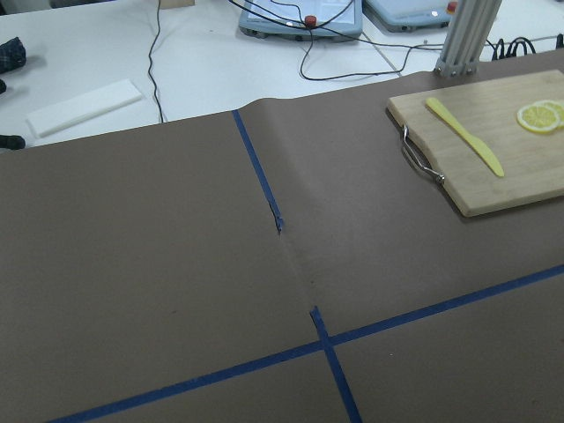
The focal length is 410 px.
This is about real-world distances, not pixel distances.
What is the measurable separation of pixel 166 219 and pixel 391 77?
2.041ft

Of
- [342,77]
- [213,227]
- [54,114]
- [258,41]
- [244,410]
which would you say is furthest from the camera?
[258,41]

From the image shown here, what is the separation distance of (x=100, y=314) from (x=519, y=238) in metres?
0.498

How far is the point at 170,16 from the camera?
3.463 ft

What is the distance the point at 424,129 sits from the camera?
0.603 m

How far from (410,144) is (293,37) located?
516 mm

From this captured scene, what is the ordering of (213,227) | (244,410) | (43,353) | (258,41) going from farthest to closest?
(258,41) → (213,227) → (43,353) → (244,410)

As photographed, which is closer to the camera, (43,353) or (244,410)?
(244,410)

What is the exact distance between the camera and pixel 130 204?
53.1 cm

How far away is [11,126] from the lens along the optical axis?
779 millimetres

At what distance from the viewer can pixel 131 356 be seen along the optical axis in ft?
1.343

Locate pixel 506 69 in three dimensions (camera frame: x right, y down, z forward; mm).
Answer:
(399, -258, 728)

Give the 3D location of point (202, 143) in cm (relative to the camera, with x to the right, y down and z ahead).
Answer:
(-11.8, -10.4, 60.4)

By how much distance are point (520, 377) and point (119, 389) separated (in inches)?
15.34

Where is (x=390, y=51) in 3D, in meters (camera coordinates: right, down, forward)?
(0.254, -0.381, 0.961)

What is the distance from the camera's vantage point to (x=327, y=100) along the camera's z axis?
67.1 cm

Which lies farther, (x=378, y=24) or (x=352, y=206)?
(x=378, y=24)

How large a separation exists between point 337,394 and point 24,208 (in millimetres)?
444

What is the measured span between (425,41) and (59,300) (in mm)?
949

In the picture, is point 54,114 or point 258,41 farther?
point 258,41

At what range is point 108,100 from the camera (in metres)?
0.824

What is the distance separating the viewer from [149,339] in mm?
420

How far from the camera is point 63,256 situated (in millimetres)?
481
